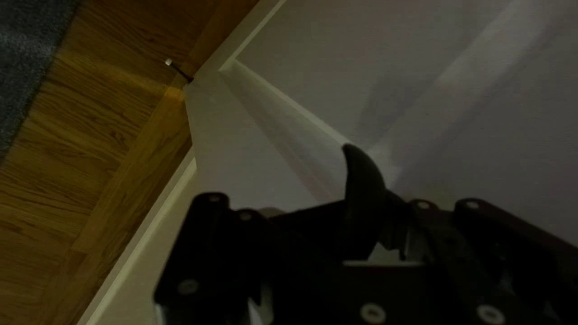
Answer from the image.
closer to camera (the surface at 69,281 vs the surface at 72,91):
the surface at 72,91
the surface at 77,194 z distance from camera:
0.960 meters
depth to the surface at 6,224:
0.926 meters
